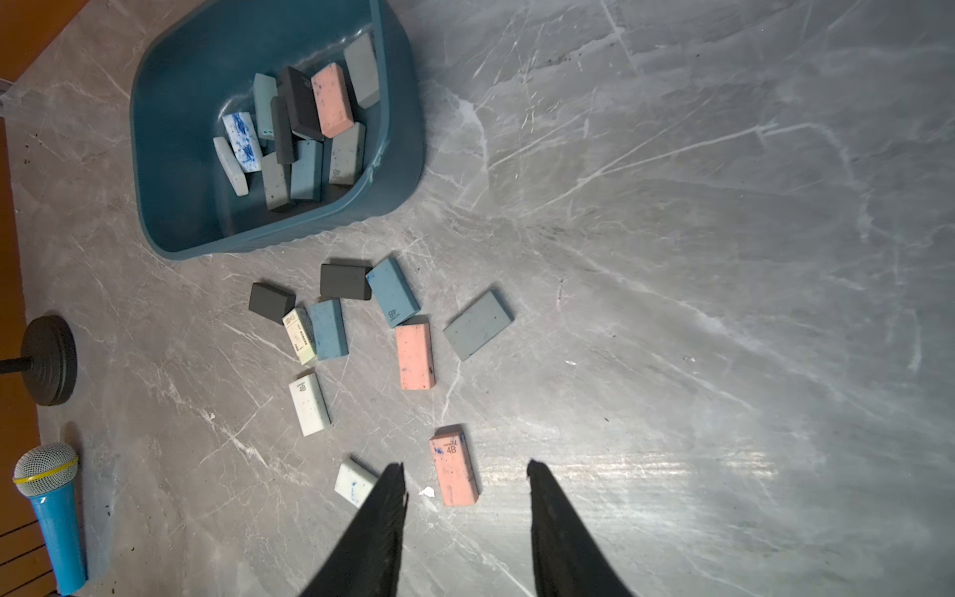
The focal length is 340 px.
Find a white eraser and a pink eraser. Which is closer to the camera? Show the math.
White eraser: at (353, 483), depth ≈ 26.6 cm
Pink eraser: at (455, 473), depth ≈ 23.4 cm
Depths: 23.4 < 26.6
Closer to the camera: pink eraser
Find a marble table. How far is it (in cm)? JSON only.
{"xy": [697, 258], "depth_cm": 18.8}
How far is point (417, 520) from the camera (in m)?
0.257
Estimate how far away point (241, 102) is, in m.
0.313
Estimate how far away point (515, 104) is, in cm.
22.4
